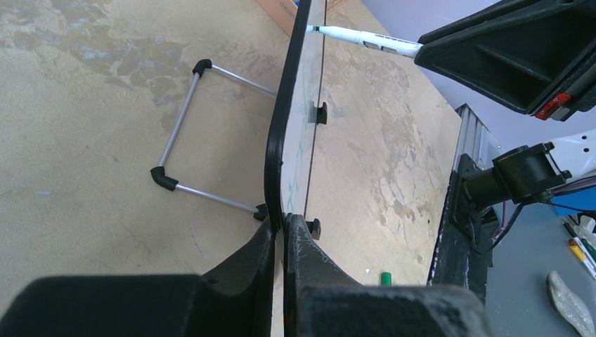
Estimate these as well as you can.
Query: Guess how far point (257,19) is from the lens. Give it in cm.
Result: ~43.3 cm
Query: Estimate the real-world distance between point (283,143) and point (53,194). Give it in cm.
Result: ~20.8 cm
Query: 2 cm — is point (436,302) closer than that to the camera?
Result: no
